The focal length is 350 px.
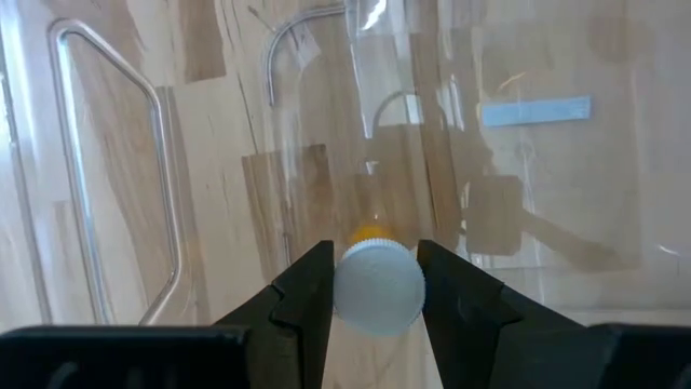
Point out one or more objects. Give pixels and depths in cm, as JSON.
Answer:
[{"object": "white cap", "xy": [379, 283], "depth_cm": 9.0}]

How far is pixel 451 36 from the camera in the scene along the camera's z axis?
0.491 feet

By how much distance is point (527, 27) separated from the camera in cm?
14.6

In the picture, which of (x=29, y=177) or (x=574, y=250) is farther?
(x=29, y=177)

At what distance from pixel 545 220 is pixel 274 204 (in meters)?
0.12

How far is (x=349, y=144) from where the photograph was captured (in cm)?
16.0

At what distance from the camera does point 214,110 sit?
0.17 meters

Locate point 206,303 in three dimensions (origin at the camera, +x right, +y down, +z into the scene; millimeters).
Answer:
(-72, 54, 178)

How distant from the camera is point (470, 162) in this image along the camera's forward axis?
0.15 m

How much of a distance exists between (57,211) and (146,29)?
0.348 feet

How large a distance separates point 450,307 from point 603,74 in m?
0.13

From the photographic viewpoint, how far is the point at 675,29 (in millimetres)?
140

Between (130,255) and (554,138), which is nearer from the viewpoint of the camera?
(554,138)

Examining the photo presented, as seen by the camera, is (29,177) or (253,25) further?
(29,177)

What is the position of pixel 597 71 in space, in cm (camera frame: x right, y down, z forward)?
(10.4, -5.2, 14.4)

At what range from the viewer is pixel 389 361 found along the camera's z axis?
16.8 cm

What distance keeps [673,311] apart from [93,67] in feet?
0.96

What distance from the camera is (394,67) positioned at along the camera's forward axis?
0.504 ft
